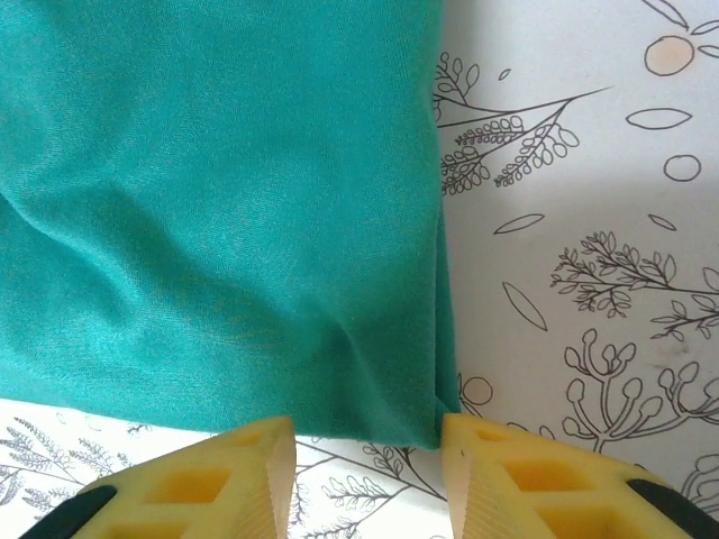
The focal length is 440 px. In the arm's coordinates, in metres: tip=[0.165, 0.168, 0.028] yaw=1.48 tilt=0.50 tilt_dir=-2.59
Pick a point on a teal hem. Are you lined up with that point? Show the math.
Teal hem: pixel (214, 425)
Going straight down, the gripper lands at: (381, 417)
Gap right in the image ≈ -0.044 m
Gap up in the image ≈ -0.005 m
Image right, in the arm's axes = (cos(yaw), sin(yaw)) = (cos(1.48), sin(1.48)) = (0.091, 0.996)
Image up, in the arm's axes = (-sin(yaw), cos(yaw)) = (-0.996, 0.091)
Move = gap right × image right + gap up × image up = -0.044 × (0.091, 0.996) + (-0.005) × (-0.996, 0.091) = (0.001, -0.044) m
Target = tip + move = (0.165, 0.168) + (0.001, -0.044) = (0.166, 0.124) m
Length of the move = √(0.001² + (-0.044)²) = 0.044 m
Lined up (within 0.02 m)? 0.044 ≥ 0.02, so no
